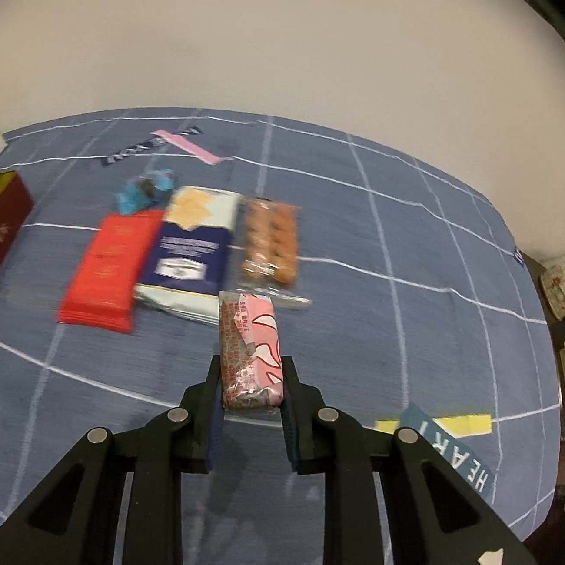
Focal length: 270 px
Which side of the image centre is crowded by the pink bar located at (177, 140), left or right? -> Left.
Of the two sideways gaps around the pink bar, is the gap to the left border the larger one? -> No.
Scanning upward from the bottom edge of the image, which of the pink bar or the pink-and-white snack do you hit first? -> The pink-and-white snack.
